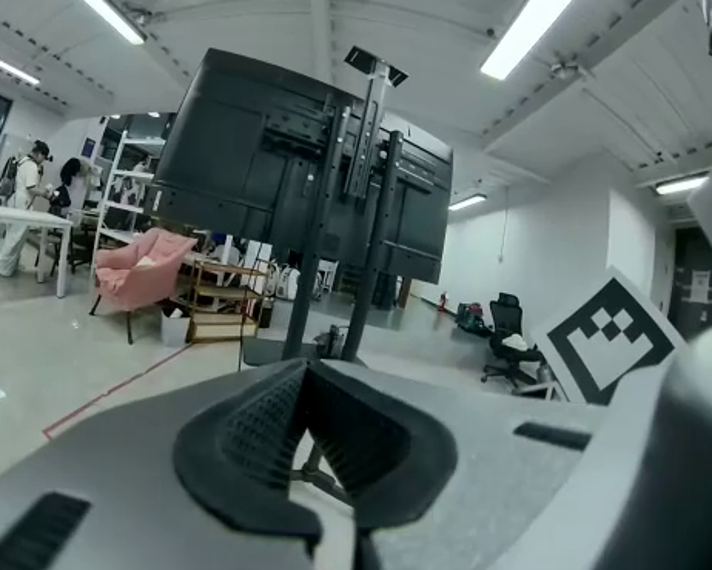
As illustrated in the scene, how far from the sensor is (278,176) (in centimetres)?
67.5

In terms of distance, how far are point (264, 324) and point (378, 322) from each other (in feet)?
4.844

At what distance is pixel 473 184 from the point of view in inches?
162.63

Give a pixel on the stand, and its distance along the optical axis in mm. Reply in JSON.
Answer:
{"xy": [373, 234], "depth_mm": 756}

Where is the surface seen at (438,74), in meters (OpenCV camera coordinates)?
(0.898, -1.954, 1.709)

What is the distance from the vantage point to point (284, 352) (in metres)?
0.692

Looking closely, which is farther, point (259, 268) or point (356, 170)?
point (259, 268)

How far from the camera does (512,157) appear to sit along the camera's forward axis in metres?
2.741

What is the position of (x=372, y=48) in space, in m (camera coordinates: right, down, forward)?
(0.258, -2.085, 1.492)

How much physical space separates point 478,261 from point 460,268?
581 millimetres

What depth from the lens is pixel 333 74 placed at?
1898mm

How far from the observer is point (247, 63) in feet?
1.849

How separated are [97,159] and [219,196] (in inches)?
255.25

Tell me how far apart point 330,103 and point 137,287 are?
177.0cm

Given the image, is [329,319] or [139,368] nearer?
[139,368]

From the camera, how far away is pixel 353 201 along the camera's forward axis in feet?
2.571

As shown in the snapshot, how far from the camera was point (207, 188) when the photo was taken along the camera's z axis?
1.880 feet

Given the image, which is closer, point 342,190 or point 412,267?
point 342,190
